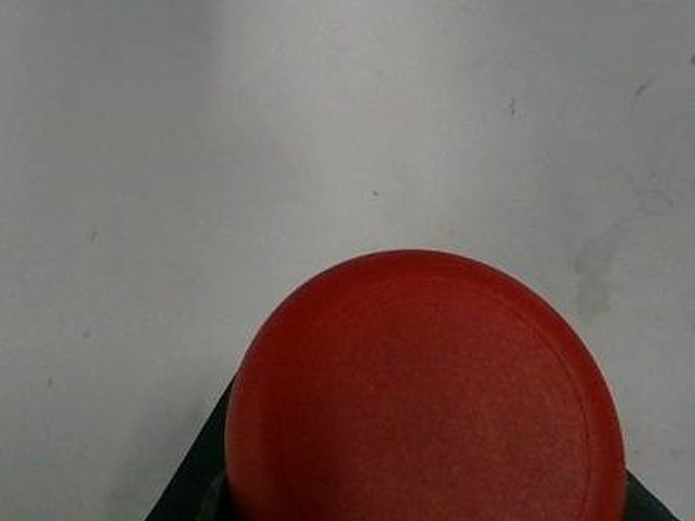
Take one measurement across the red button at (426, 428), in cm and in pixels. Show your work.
Actual size ≈ 3.8 cm
Edge pixels: (225, 428), (620, 428)
Size in pixels = 620 - 225 = 395 px
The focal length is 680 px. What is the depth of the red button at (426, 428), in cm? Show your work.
Distance = focal length * actual size / size in pixels = 680 * 3.8 / 395 = 6.5 cm
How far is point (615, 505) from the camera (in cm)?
6.1
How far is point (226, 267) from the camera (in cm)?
13.7
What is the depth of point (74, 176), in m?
0.144
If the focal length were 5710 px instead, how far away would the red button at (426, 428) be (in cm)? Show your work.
Distance = focal length * actual size / size in pixels = 5710 * 3.8 / 395 = 54.9 cm
